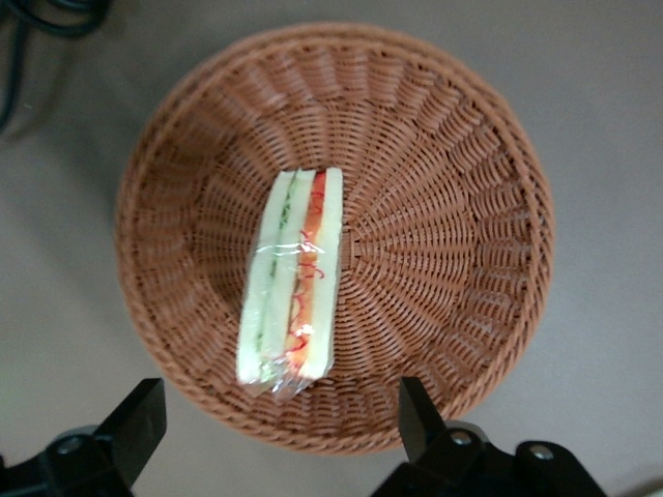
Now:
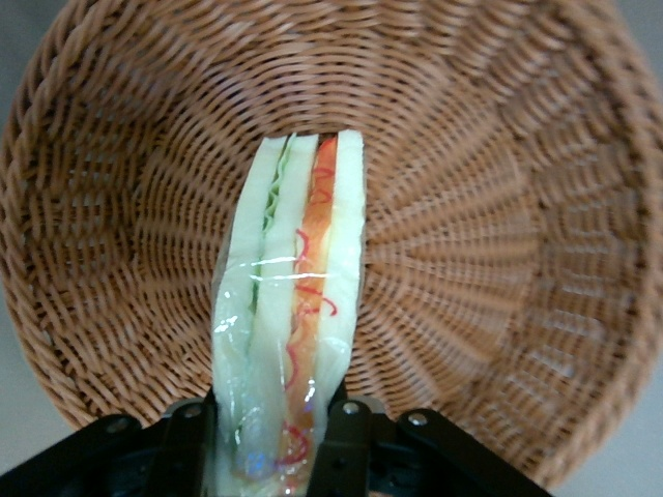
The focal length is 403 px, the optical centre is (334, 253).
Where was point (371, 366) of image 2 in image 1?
[359, 327]
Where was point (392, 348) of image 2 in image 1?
[373, 314]
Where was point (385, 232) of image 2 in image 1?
[370, 234]
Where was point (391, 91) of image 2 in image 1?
[376, 141]
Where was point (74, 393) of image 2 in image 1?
[158, 338]
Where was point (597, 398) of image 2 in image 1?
[503, 343]
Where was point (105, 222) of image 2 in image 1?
[179, 223]
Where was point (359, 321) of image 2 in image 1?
[352, 294]
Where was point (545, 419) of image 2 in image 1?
[473, 360]
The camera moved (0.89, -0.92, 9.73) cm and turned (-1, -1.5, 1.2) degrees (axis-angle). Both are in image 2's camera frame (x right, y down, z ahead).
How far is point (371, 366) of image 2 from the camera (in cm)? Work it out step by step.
Match in image 1: (359, 327)
Lens distortion: small
With the camera's turn undone = (359, 327) rotated by (1, 1.5, -1.2) degrees = (371, 319)
Parallax in y = 319 - 366 = -47 px
Pixels from centre = 319 - 253 = 66 px
Depth = (focal length · move down - pixels from centre · move ahead) / parallax = (403 · (-0.92) - 66 · 9.73) / (-47) = (-370.76 - 642.18) / (-47) = -1012.94 / (-47) = 21.6 cm
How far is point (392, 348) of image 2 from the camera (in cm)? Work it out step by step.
Match in image 1: (373, 314)
Lens distortion: small
With the camera's turn undone = (373, 314) rotated by (1, 1.5, -1.2) degrees = (385, 306)
Parallax in y = 306 - 348 = -42 px
Pixels from centre = 306 - 253 = 53 px
Depth = (focal length · move down - pixels from centre · move ahead) / parallax = (403 · (-0.92) - 53 · 9.73) / (-42) = (-370.76 - 515.69) / (-42) = -886.45 / (-42) = 21.1 cm
